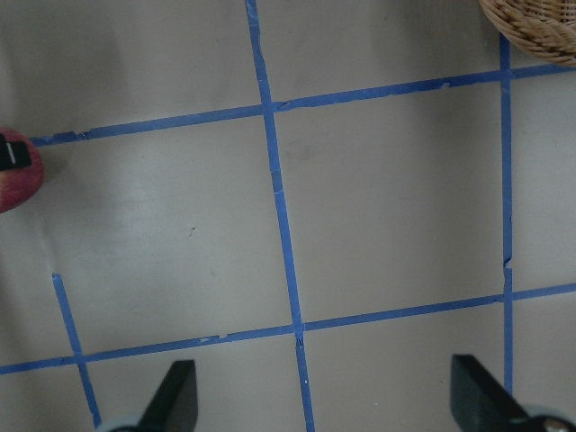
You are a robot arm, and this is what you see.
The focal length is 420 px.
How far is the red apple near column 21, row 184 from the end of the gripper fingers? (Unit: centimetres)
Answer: 32.6 cm
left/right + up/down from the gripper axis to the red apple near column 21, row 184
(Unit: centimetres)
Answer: 24.4 cm left / 6.3 cm up
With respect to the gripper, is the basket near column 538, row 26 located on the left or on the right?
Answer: right
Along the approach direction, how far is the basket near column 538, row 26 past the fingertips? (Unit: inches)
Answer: 9.2 in
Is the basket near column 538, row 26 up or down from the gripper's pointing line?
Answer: up
